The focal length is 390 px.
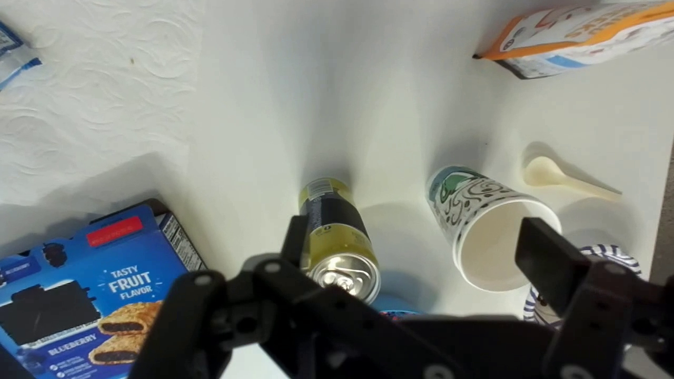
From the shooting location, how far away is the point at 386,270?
0.45 m

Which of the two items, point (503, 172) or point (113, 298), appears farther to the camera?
point (503, 172)

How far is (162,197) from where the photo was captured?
381 mm

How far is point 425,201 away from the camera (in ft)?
1.39

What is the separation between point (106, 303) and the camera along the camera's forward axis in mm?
372

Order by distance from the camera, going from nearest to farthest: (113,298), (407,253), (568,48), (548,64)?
(568,48) → (548,64) → (113,298) → (407,253)

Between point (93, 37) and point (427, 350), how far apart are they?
0.37 meters

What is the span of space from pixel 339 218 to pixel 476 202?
0.11 m

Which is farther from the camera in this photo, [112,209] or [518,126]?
[518,126]

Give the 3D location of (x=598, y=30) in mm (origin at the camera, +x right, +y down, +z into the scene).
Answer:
(160, -99, 239)

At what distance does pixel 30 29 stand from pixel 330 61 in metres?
0.24

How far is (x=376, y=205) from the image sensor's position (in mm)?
417

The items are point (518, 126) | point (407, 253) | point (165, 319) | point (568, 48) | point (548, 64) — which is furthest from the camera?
point (407, 253)

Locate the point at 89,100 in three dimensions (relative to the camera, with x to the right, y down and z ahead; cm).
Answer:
(-21.8, -7.9, 33.8)

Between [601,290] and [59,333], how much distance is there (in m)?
0.46

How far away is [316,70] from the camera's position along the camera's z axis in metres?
0.36

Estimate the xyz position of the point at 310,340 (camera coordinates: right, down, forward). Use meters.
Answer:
(-0.007, 0.037, 0.095)

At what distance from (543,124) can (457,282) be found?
0.21 meters

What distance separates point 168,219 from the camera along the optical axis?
37.5 cm

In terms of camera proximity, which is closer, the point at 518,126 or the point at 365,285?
the point at 365,285

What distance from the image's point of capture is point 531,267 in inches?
5.82

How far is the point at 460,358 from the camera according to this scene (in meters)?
0.08

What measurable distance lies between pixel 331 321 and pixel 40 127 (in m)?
0.38
